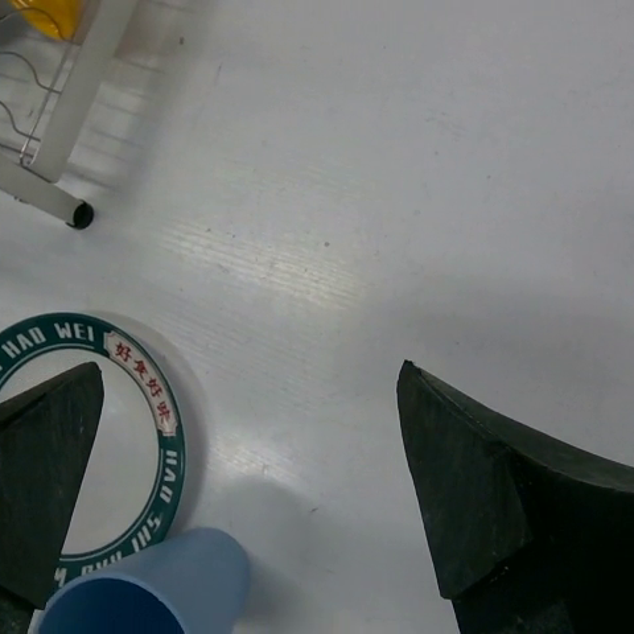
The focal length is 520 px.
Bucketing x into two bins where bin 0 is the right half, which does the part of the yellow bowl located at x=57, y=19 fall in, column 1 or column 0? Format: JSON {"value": "column 1"}
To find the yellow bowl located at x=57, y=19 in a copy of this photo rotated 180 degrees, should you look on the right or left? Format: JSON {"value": "right"}
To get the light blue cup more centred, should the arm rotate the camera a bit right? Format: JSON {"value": "no"}
